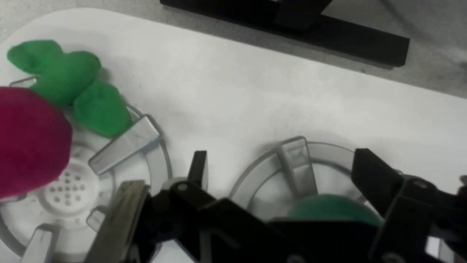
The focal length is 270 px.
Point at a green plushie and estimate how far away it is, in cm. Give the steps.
Pixel: (99, 108)
Endpoints: (85, 90), (121, 132)
Apparent size = sqrt((121 - 85)^2 + (132 - 90)^2) = 55 px
Actual size: about 3.4 cm
Distance from the camera = focal length * actual size / apparent size = 270 * 3.4 / 55 = 16.7 cm
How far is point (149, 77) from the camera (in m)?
0.200
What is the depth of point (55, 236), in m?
0.170
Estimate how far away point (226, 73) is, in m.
0.205
